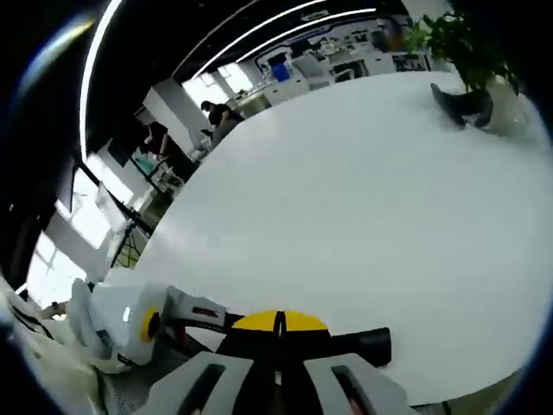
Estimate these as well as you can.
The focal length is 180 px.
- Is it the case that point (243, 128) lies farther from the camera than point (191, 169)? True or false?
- false
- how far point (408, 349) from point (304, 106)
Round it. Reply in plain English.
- Somewhere around 34 inches.
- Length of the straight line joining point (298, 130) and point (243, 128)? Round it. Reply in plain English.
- ~25 inches
